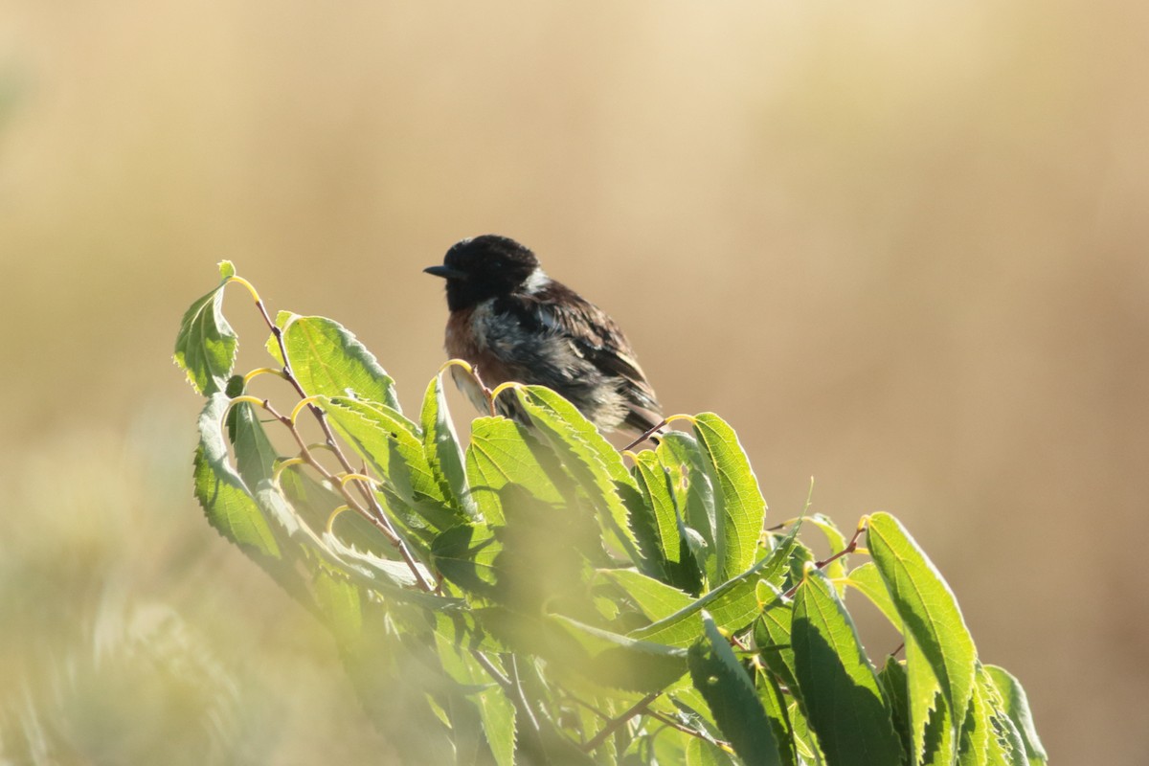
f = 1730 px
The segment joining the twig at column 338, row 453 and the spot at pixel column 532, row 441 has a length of 3.3 in.
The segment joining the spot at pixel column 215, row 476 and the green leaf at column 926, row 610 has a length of 11.8 in.
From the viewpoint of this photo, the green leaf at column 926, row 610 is 28.4 in away.
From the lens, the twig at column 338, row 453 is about 29.8 in away.
